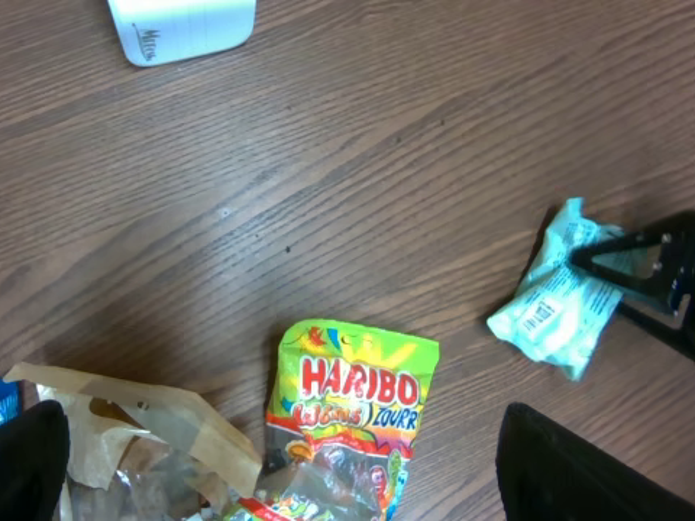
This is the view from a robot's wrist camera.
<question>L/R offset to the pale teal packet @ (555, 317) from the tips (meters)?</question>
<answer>right: 0.210 m</answer>
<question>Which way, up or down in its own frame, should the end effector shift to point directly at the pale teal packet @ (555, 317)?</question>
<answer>down</answer>
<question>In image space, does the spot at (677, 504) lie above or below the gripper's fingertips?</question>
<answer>below</answer>
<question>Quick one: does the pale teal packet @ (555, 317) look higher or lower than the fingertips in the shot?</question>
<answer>higher</answer>
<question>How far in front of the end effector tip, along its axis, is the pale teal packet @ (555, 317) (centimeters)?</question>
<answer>approximately 22.9 cm</answer>
